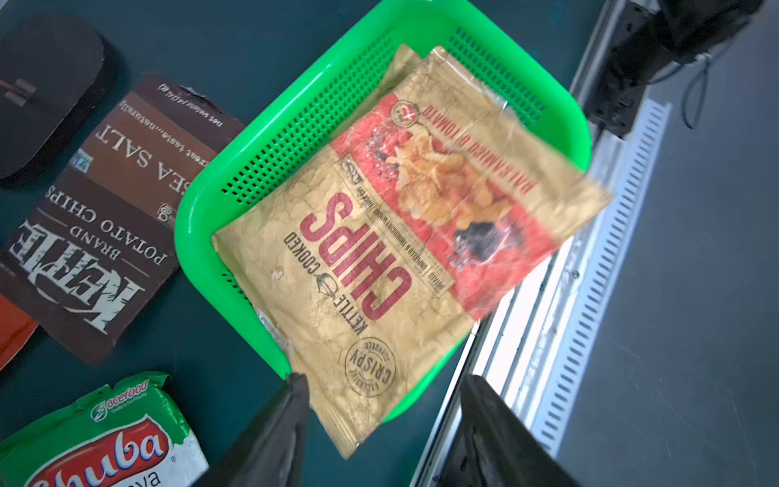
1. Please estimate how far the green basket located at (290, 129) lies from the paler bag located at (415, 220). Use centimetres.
15.1 cm
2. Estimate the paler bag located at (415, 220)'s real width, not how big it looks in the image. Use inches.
11.1 in
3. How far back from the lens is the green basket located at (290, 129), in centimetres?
27.3 cm
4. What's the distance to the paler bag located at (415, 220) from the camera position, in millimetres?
254 mm
